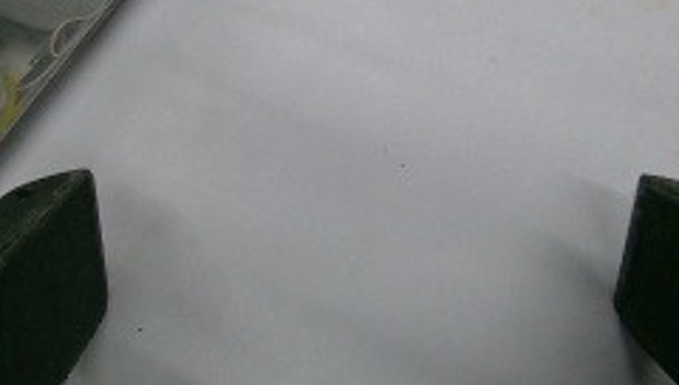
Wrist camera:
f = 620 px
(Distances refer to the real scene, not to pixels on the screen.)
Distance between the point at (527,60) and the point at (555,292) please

~5 cm

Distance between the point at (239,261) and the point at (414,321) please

~3 cm

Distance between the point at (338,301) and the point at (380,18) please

~6 cm

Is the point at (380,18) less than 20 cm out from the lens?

yes

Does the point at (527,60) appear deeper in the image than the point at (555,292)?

yes

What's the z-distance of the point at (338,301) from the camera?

~10 cm

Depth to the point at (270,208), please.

~11 cm

